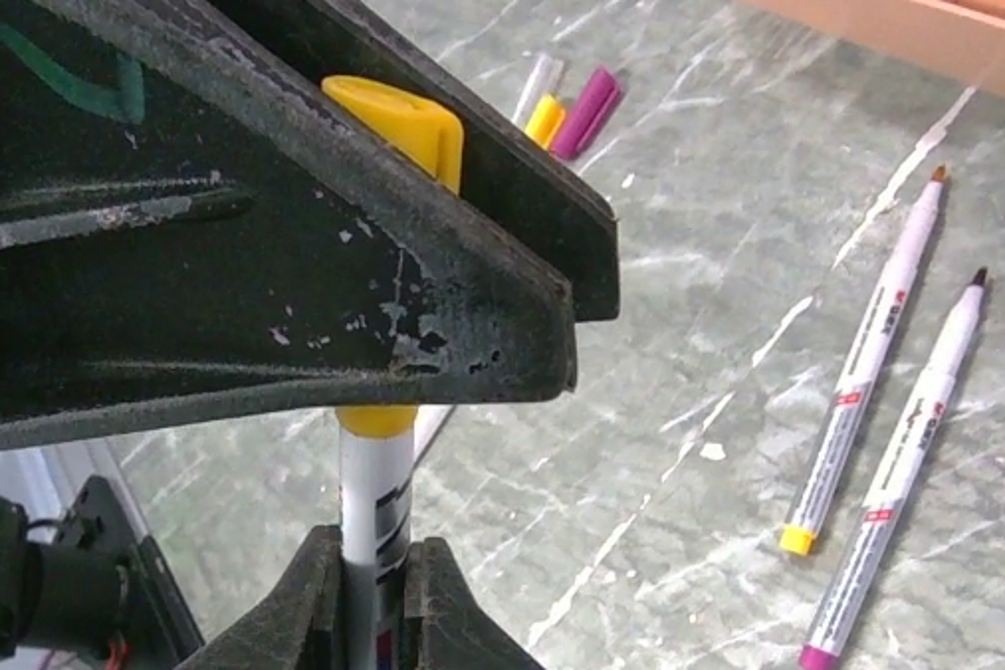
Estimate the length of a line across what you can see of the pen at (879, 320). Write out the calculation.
True size ≈ 13.7 cm
Endpoints: (794, 551), (936, 168)
Size in the image = √((936 - 794)² + (551 - 168)²) = 408 px
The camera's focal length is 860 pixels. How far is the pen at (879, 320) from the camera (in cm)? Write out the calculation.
Depth = focal length × true size / size in the image = 860 × 13.7 / 408 = 28.9 cm
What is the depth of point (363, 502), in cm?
11.7
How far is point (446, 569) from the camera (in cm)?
12.5
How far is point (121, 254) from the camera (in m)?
0.096
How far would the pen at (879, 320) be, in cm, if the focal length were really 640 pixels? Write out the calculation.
Depth = focal length × true size / size in the image = 640 × 13.7 / 408 = 21.5 cm
